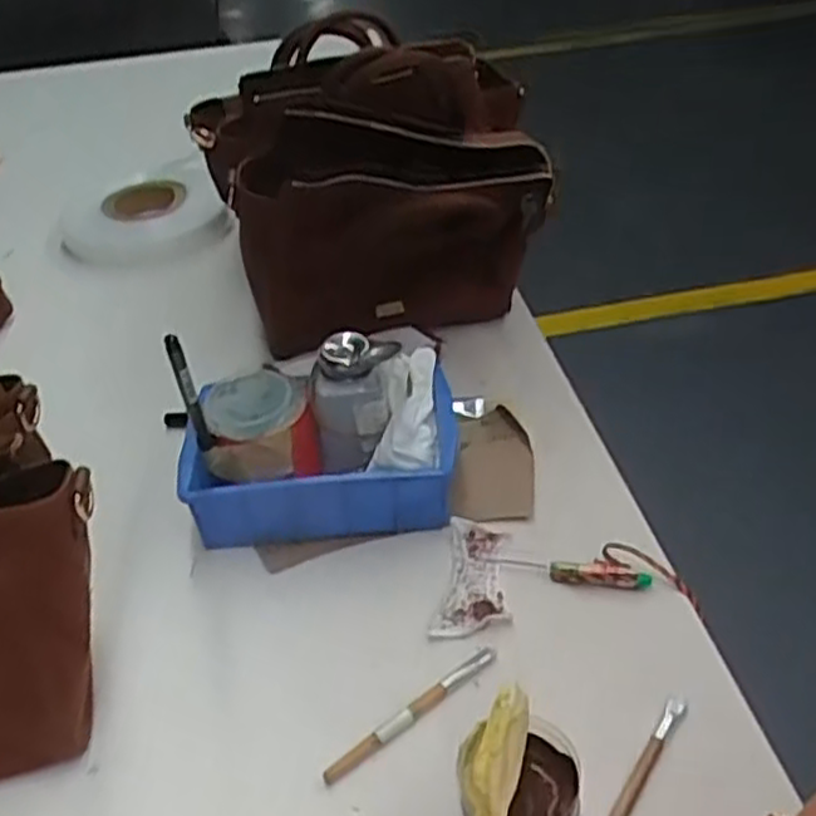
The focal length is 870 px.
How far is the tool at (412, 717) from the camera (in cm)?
52.6
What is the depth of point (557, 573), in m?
0.589
